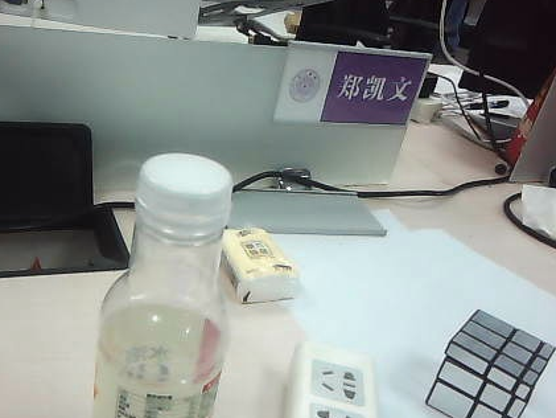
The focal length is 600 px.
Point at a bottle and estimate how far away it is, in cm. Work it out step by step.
Pixel: (163, 318)
Edges: (101, 324), (226, 336)
Apparent size = √((226 - 101)² + (336 - 324)²) = 126 px
True size ≈ 5.8 cm
Distance = focal length · true size / apparent size = 600 · 5.8 / 126 = 27.6 cm
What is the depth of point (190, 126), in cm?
64.6
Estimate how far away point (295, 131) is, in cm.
69.0
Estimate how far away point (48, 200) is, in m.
0.587
